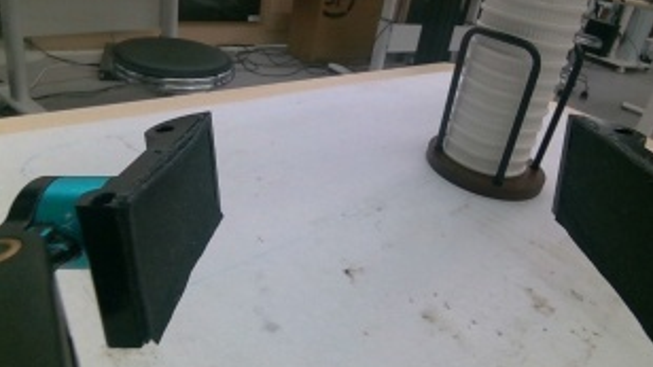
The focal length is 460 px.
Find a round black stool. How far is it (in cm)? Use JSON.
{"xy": [181, 66], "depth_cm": 115.2}
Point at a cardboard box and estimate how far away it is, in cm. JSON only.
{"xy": [338, 3], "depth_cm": 261.8}
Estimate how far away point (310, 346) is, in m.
0.21
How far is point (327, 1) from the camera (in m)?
2.58
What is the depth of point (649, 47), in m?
4.21
